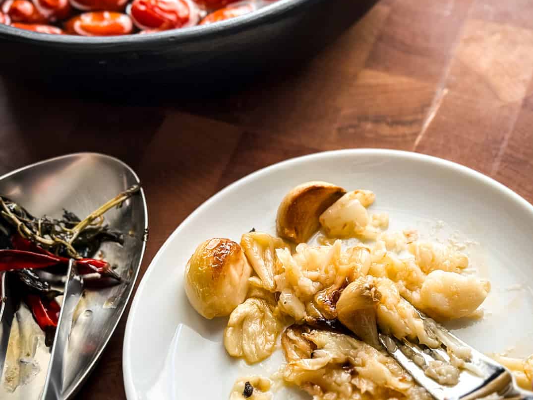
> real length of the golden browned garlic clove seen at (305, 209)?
3.1 cm
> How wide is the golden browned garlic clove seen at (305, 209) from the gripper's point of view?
1.9 cm
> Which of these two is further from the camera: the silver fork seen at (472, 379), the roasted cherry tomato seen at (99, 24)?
the roasted cherry tomato
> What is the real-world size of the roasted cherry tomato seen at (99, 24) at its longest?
3.2 cm
